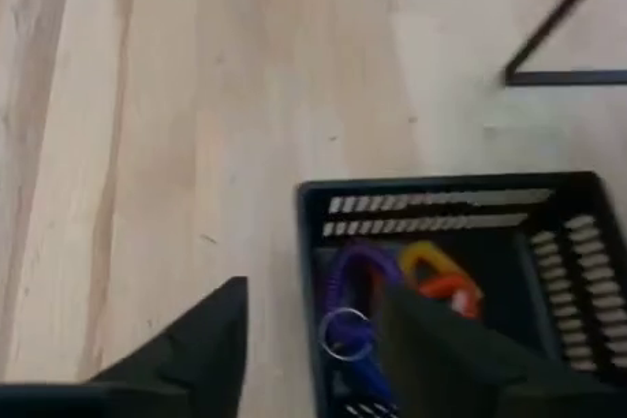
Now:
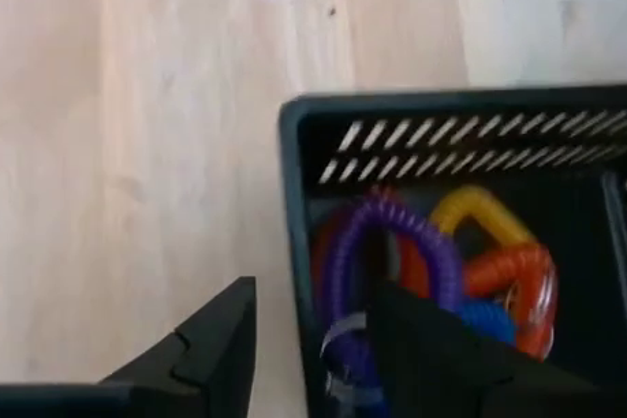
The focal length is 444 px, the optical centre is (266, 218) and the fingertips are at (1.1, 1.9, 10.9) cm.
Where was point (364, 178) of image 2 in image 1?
[352, 233]
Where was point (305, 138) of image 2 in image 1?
[310, 206]
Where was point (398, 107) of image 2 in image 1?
[370, 186]
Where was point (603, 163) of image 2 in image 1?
[514, 227]
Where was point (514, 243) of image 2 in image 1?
[449, 273]
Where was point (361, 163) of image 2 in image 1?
[348, 223]
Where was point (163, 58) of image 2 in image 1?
[230, 164]
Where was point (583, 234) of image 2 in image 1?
[504, 273]
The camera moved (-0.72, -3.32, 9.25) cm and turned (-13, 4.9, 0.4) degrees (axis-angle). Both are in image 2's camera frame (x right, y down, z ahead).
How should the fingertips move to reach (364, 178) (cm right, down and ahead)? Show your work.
Match in image 1: (352, 233)
Lens distortion: small
Corrected for the turn = (352, 233) rotated by (13, -4.9, -0.4) degrees = (314, 131)
Shift in x = 314 - 364 = -50 px
Pixels from centre = 314 - 266 = 48 px
Depth = (focal length · move right - pixels from centre · move ahead) / shift = (444 · (-0.72) - 48 · 9.25) / (-50) = (-319.68 - 444) / (-50) = -763.68 / (-50) = 15.3 cm
Right of the camera = (x - centre x) · depth / focal length = (364 - 266) · 15.3 / 444 = 3.4 cm
Down from the camera = (y - centre y) · depth / focal length = (178 - 218) · 15.3 / 444 = -1.4 cm
From the fingertips = (right, down, depth) - fingertips = (3.4, -1.4, 15.3) - (1.1, 1.9, 10.9) = (2.3, -3.3, 4.4) cm
If I closed now, would that point be between the fingertips? no
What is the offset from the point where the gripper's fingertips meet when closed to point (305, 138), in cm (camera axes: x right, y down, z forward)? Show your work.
Match in image 1: (310, 206)
Lens distortion: small
Corrected for the turn = (310, 206) rotated by (13, -4.9, -0.4) degrees = (272, 103)
Shift in y = 103 - 138 = -35 px
Pixels from centre = 103 - 218 = -115 px
Depth = (focal length · move down - pixels from centre · move ahead) / shift = (444 · (-3.32) - (-115) · 9.25) / (-35) = (-1474.08 - (-1063.75)) / (-35) = -410.33 / (-35) = 11.7 cm
Right of the camera = (x - centre x) · depth / focal length = (305 - 266) · 11.7 / 444 = 1.0 cm
Down from the camera = (y - centre y) · depth / focal length = (138 - 218) · 11.7 / 444 = -2.1 cm
From the fingertips = (right, down, depth) - fingertips = (1.0, -2.1, 11.7) - (1.1, 1.9, 10.9) = (-0.1, -4.0, 0.8) cm
If I closed now, would that point be between the fingertips? no
